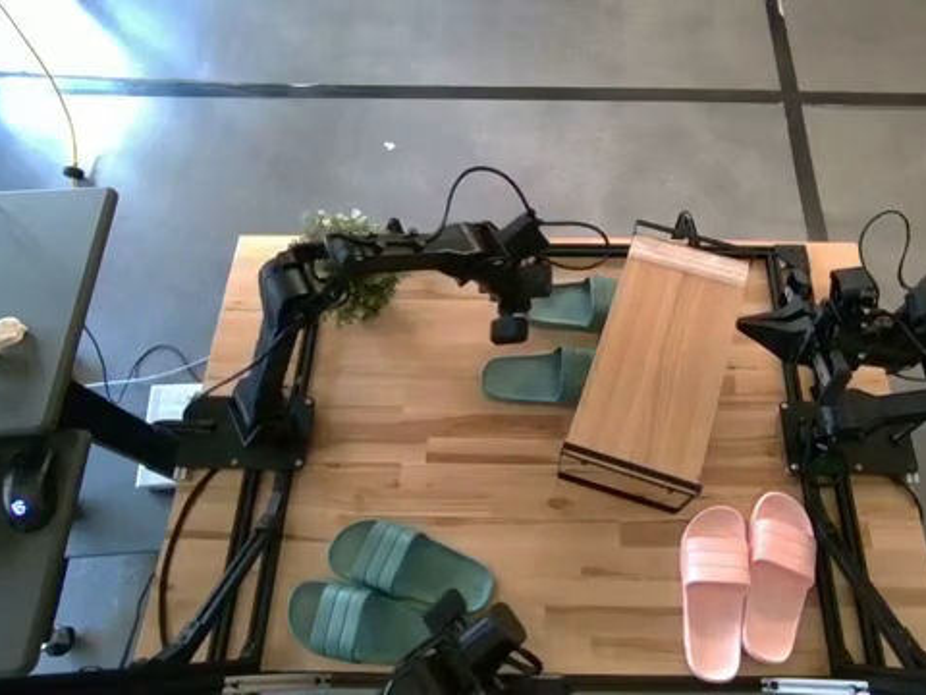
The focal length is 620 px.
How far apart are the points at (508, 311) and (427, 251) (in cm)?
23.7
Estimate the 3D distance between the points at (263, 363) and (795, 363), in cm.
68.4
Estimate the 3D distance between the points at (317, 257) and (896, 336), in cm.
69.5
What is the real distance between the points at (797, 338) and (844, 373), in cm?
7.5
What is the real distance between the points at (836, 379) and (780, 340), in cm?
8.7
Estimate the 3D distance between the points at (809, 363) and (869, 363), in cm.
7.1
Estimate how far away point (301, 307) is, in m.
0.745
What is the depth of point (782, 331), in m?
0.672
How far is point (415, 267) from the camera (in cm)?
84.6
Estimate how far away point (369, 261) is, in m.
0.780
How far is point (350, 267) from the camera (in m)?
0.759
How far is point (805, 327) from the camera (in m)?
0.660
